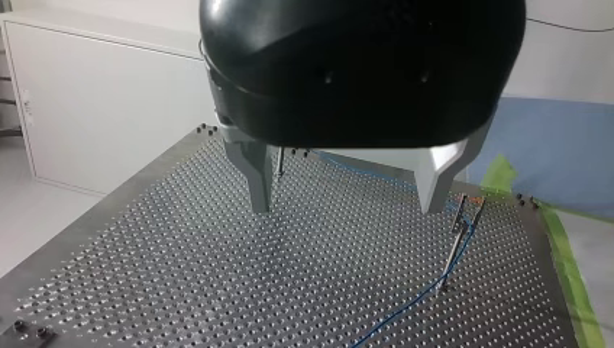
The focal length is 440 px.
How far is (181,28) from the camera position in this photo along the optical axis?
1.750 meters

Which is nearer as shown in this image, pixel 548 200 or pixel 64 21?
pixel 548 200

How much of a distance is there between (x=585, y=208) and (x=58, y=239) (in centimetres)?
111.0

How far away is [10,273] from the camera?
1.942 feet

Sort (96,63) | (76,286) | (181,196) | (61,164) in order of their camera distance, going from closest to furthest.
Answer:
(76,286), (181,196), (96,63), (61,164)

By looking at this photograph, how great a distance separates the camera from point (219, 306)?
0.596 meters

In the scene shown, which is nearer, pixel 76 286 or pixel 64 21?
pixel 76 286

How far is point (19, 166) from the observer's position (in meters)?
2.121

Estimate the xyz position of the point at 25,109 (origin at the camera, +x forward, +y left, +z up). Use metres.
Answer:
(1.826, 1.187, 0.324)

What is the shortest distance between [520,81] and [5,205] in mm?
2085

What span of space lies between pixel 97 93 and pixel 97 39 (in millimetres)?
212

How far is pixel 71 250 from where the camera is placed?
65.0 cm

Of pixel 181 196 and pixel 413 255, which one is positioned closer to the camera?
pixel 413 255

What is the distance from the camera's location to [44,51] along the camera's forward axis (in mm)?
1669

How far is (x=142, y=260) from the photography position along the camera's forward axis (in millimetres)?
652

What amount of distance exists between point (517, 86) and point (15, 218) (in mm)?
1995

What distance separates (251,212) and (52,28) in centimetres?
133.2

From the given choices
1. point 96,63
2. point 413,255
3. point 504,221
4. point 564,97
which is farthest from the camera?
point 96,63

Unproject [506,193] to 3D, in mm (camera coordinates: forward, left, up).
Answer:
(1012, -445, -13)

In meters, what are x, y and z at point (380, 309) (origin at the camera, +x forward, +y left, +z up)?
(0.635, -0.098, -0.175)

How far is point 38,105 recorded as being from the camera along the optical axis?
1.798m

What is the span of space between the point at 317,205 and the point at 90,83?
127.5 cm

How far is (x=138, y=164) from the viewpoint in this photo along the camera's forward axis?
1835 millimetres
